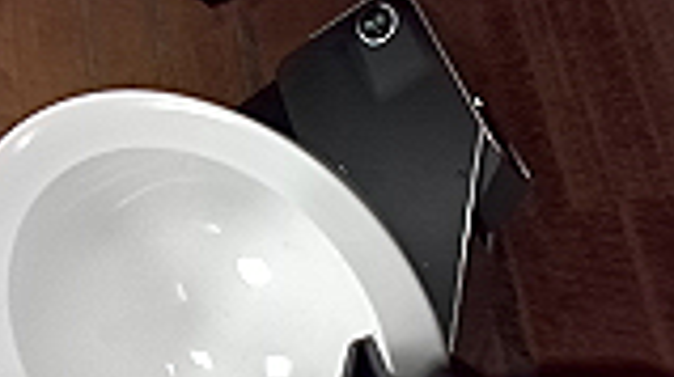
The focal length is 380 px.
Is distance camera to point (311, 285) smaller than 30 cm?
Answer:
yes
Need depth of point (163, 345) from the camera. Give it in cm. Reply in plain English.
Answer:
Maybe 17.5 cm.
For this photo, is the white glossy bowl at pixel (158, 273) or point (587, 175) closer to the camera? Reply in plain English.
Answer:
The white glossy bowl at pixel (158, 273), it seems.
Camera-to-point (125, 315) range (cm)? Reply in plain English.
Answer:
It's 17.5 cm away.
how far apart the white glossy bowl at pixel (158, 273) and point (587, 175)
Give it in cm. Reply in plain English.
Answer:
My estimate is 69.3 cm.
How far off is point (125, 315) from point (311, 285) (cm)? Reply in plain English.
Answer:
I'd say 8.7 cm.
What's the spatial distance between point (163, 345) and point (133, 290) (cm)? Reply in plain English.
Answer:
approx 2.9 cm
